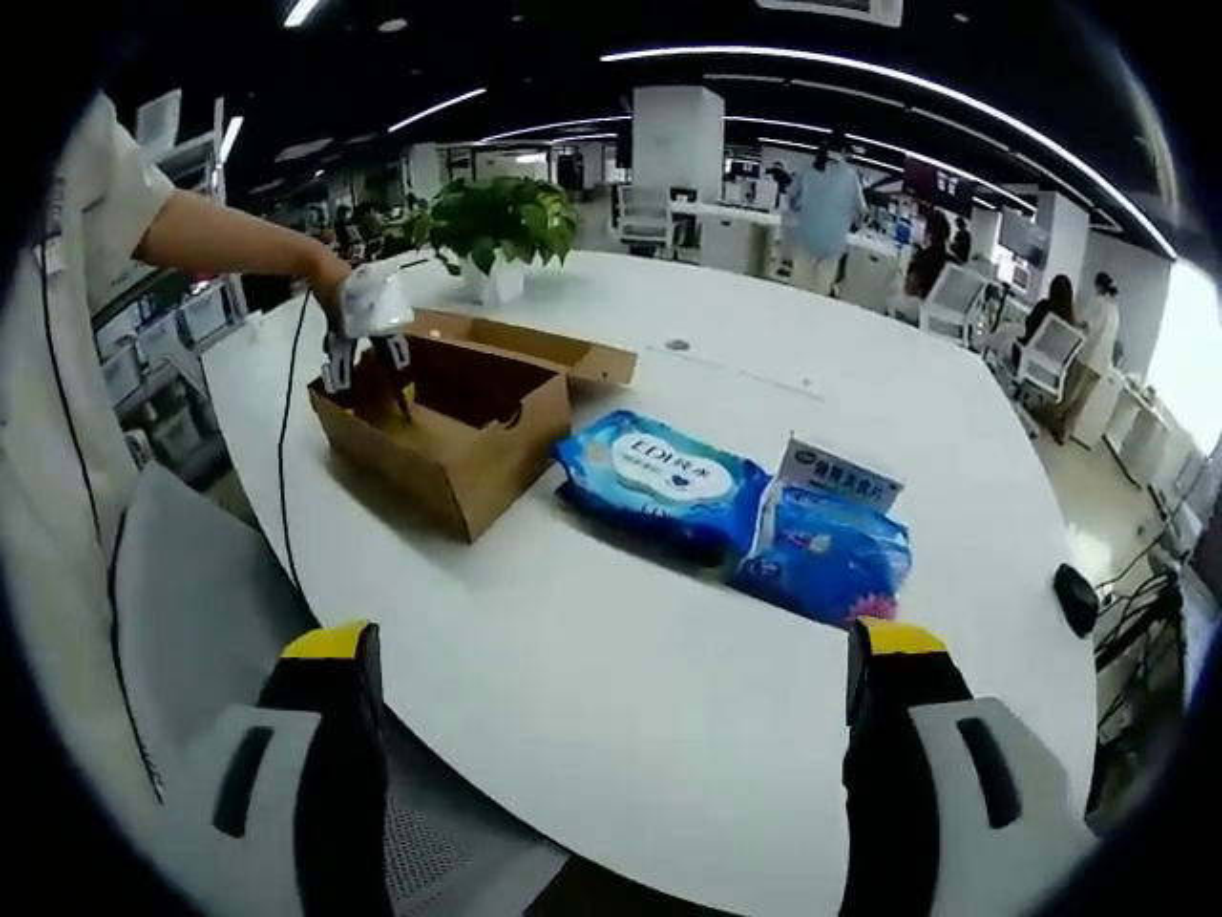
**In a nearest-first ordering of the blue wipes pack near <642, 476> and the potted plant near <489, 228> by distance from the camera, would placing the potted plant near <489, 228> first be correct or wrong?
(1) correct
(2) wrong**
2

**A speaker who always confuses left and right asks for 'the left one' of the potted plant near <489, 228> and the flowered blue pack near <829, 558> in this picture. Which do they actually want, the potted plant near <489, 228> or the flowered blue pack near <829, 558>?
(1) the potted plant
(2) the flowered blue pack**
2

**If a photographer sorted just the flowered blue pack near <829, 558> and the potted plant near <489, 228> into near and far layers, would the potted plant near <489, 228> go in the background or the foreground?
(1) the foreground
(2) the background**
2

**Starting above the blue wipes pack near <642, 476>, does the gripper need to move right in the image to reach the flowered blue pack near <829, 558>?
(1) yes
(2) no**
1

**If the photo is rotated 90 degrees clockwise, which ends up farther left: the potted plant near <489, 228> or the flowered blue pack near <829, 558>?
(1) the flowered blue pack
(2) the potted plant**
1

